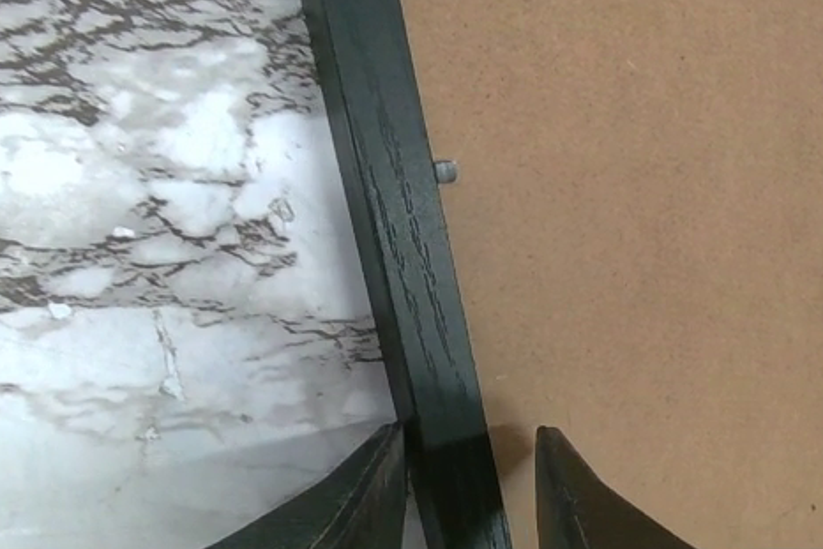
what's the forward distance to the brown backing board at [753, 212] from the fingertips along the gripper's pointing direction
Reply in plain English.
The approach-axis offset between the TCP and the brown backing board at [753, 212] is 64 mm.
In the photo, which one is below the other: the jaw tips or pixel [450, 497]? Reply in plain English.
In the photo, pixel [450, 497] is below the jaw tips.
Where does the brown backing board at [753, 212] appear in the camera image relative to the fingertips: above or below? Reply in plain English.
The brown backing board at [753, 212] appears above the fingertips in the camera image.
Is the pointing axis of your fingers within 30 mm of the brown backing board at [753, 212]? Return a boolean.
false
